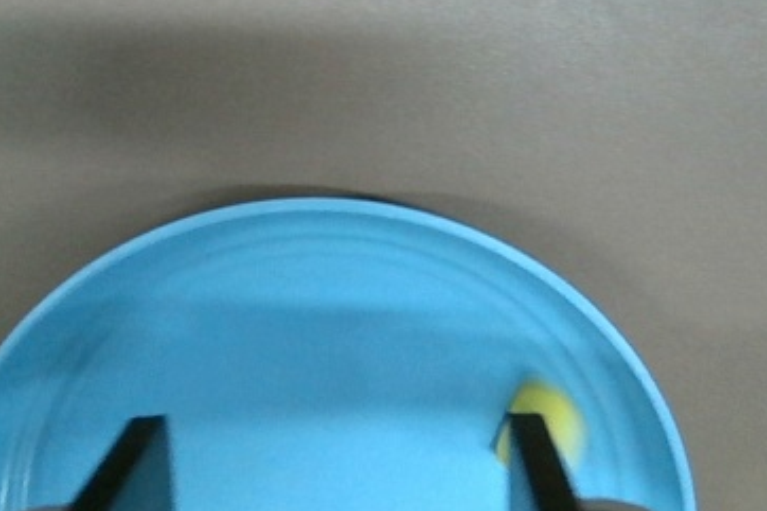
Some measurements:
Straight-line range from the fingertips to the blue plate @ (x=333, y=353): 5.8 cm.
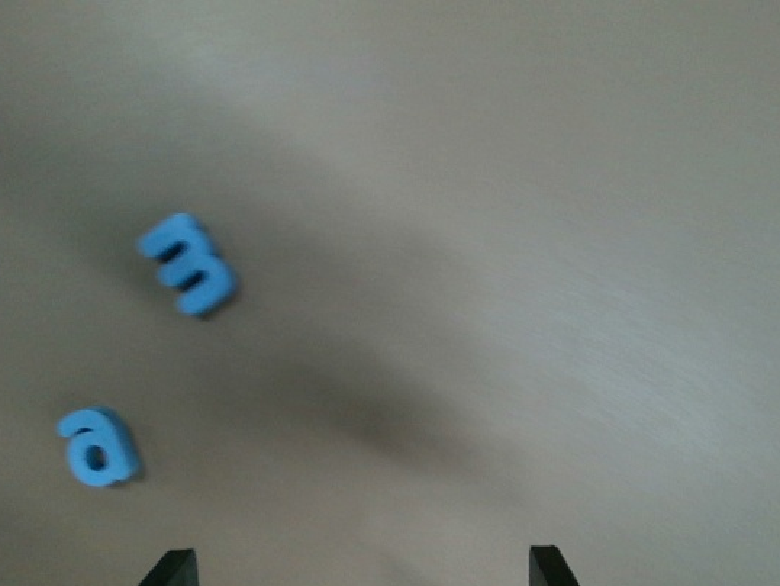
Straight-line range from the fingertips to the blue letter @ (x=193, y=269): 12.9 cm.
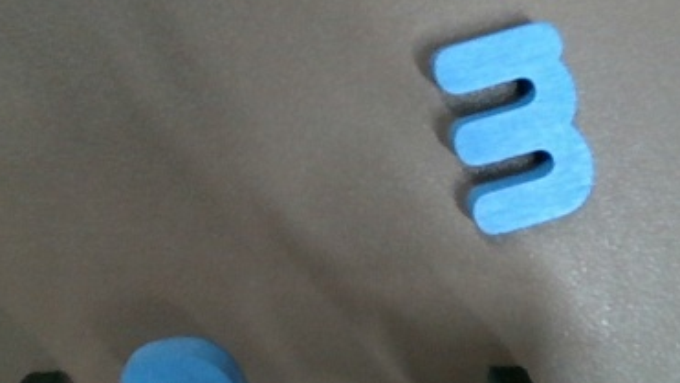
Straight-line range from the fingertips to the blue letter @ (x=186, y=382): 3.4 cm.
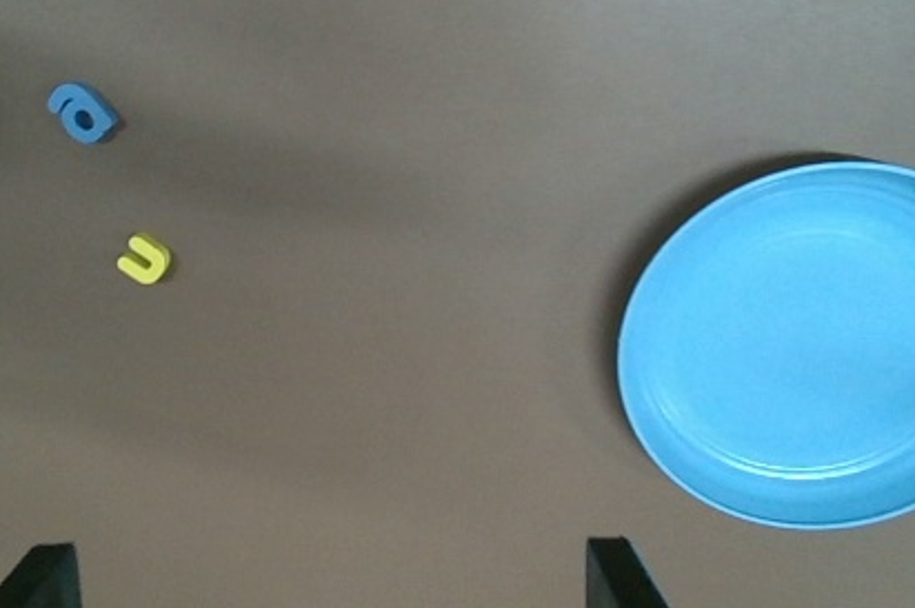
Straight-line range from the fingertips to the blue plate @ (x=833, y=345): 35.7 cm.
